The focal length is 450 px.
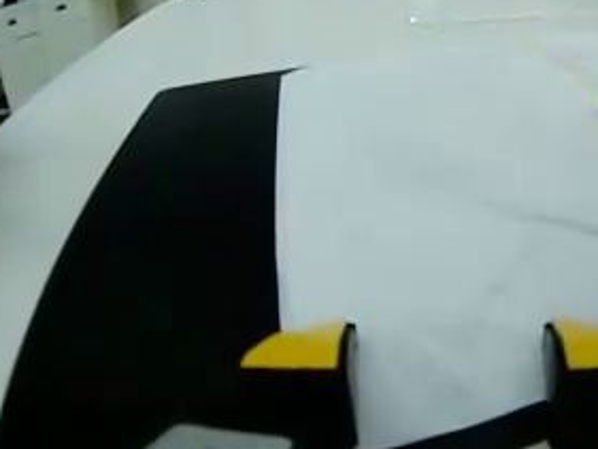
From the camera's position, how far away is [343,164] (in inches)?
8.42

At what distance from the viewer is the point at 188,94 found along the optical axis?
341 millimetres

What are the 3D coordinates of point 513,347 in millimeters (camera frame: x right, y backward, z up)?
(57, -114, -37)

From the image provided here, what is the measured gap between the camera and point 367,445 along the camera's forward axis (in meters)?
0.105

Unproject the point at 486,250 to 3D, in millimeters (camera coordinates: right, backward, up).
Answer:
(64, -146, -10)

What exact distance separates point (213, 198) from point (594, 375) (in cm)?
17.6

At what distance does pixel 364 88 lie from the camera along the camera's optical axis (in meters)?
0.289

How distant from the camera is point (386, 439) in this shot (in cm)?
10.5

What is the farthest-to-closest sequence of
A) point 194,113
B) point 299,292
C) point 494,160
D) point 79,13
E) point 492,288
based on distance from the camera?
point 79,13, point 194,113, point 494,160, point 299,292, point 492,288

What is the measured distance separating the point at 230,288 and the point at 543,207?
0.122m

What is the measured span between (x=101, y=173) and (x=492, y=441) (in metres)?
0.243

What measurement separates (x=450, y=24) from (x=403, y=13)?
0.084 m

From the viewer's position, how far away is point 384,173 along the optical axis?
0.658 ft

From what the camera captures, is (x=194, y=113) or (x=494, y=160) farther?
(x=194, y=113)

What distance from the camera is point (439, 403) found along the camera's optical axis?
0.356ft

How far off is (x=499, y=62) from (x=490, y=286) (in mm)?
214

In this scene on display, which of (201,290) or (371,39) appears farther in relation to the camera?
(371,39)

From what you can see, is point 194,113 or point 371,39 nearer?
point 194,113

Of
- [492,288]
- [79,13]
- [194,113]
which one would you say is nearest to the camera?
[492,288]

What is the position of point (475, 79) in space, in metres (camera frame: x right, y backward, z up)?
(0.114, -0.264, 0.094)

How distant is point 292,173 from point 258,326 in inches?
3.64

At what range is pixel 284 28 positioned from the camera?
48.7cm

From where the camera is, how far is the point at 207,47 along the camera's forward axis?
0.465 m
